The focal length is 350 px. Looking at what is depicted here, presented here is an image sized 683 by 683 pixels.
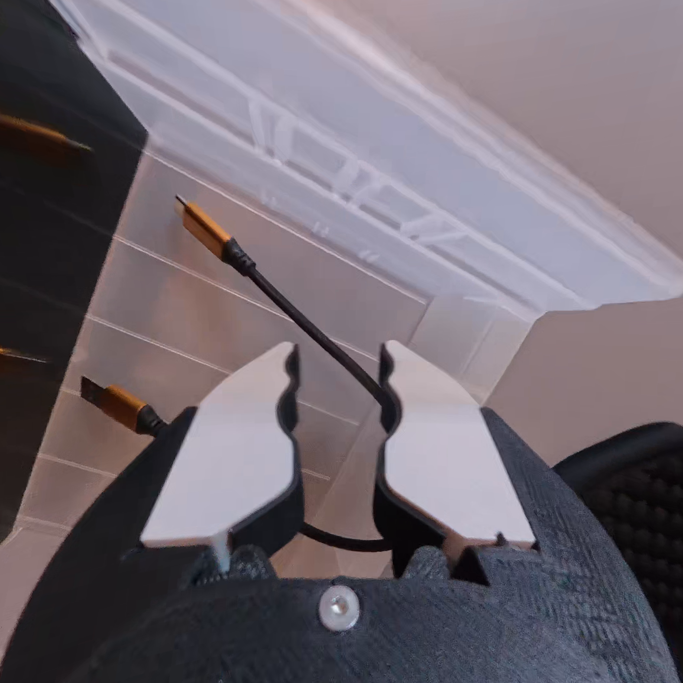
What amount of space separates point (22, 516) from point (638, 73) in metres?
0.342

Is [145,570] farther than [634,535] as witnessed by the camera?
No

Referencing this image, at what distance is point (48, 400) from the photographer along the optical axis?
139mm

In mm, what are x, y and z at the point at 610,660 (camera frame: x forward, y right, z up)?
(45, 37, -44)

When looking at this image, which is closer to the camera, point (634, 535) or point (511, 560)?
point (511, 560)

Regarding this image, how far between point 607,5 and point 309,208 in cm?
15.4

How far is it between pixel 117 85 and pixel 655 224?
0.234 m

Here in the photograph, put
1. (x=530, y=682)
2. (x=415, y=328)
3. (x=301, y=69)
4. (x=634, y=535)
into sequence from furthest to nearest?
(x=634, y=535), (x=415, y=328), (x=301, y=69), (x=530, y=682)

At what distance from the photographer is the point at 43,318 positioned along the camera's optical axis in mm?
113

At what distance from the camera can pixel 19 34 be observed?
71mm

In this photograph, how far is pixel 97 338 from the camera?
0.146 m

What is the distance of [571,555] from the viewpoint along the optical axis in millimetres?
58

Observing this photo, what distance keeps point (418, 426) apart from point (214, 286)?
0.108 meters

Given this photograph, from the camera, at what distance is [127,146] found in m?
0.121

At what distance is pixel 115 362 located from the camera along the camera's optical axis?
15.0 cm

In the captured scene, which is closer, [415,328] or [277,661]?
[277,661]

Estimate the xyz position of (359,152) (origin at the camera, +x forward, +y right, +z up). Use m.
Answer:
(0.077, 0.004, 0.039)

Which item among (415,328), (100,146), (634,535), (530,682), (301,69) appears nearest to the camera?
(530,682)

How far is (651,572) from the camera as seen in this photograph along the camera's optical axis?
0.212m

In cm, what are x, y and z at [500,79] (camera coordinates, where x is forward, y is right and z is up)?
(15.6, 6.7, 10.9)

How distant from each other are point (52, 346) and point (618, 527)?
298mm

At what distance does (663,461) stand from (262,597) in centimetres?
24.4

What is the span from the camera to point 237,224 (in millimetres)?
149
